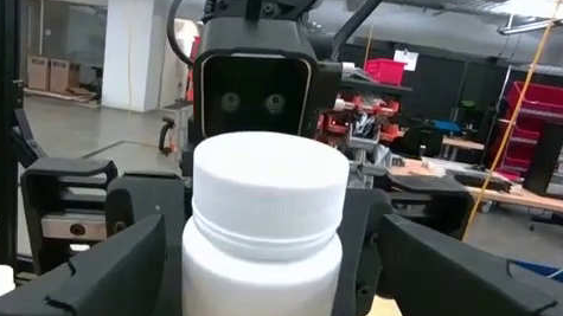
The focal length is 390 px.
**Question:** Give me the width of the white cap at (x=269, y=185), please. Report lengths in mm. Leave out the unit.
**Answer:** 32

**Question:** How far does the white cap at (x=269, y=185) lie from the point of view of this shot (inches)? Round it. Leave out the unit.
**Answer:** 3

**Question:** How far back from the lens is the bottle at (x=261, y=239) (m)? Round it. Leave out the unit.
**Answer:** 0.08

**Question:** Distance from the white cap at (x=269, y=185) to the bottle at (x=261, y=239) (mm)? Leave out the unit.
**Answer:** 12

